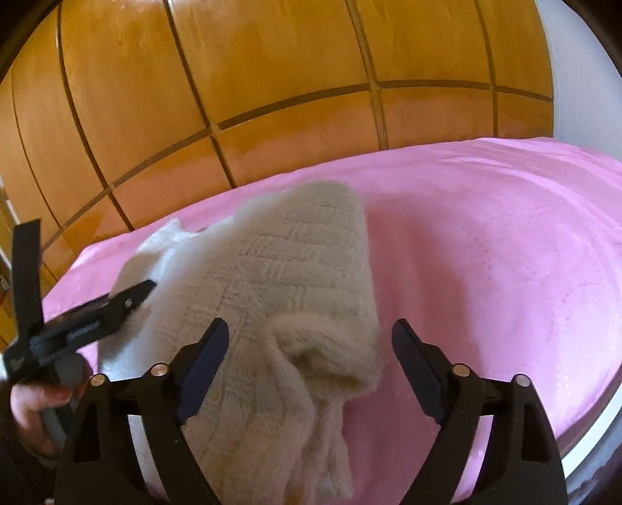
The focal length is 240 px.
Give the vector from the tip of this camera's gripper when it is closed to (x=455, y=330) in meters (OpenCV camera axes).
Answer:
(0.104, 0.014, 0.015)

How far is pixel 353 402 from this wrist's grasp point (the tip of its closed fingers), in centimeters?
6.0

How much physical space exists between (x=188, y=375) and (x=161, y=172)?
1.997 ft

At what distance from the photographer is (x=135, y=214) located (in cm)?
55.9

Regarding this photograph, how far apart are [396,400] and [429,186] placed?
0.28 metres

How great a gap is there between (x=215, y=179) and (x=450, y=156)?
535mm

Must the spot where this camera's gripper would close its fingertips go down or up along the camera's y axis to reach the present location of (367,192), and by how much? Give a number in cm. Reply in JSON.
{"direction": "up", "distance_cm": 13.3}

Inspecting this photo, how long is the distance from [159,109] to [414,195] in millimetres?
570

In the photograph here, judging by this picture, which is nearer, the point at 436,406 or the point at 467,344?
the point at 436,406

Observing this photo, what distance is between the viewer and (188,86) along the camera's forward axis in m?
0.38

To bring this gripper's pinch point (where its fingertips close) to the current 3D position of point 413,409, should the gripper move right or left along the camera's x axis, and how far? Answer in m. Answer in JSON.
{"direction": "right", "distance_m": 0.063}

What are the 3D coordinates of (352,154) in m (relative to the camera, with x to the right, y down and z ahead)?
(0.101, -0.251, 0.526)

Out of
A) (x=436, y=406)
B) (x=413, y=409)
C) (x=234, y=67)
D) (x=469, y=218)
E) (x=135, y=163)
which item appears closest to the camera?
(x=436, y=406)

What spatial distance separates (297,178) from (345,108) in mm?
204

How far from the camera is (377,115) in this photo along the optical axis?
0.47 m

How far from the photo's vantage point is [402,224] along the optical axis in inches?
9.53

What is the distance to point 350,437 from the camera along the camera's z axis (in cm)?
11.6

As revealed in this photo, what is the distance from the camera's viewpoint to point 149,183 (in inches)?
20.18

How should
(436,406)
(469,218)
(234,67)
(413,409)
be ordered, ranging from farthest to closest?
(234,67), (469,218), (413,409), (436,406)

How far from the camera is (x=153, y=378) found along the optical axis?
2.51 inches

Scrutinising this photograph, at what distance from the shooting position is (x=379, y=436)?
4.41 inches

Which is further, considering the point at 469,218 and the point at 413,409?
the point at 469,218

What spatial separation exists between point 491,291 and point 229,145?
1.825 ft

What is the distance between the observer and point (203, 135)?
1.523 ft

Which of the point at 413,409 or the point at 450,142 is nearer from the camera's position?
the point at 413,409

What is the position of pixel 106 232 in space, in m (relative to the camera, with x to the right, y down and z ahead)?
(-0.662, -0.091, 0.572)

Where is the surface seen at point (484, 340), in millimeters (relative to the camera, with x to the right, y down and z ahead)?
(122, 57, 129)
